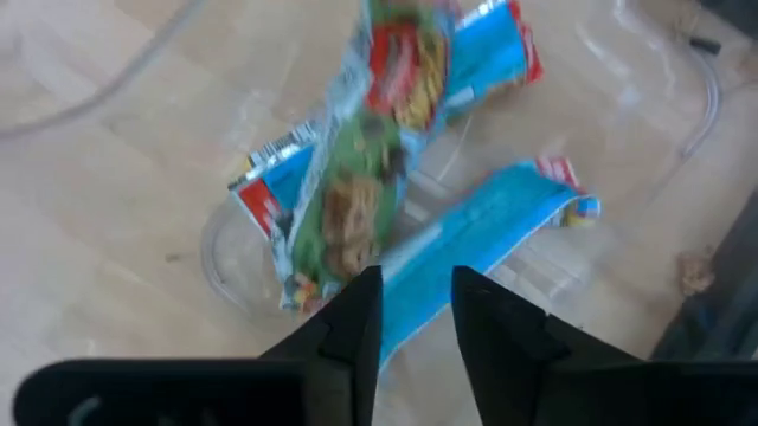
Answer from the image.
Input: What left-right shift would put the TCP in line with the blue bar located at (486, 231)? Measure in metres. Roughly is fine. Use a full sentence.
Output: The lateral offset of the blue bar located at (486, 231) from the gripper fingertips is 0.03 m right.
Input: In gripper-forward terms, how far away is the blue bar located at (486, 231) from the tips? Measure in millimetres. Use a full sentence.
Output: Projected onto the approach axis, the distance from the fingertips to the blue bar located at (486, 231) comes to 34 mm.
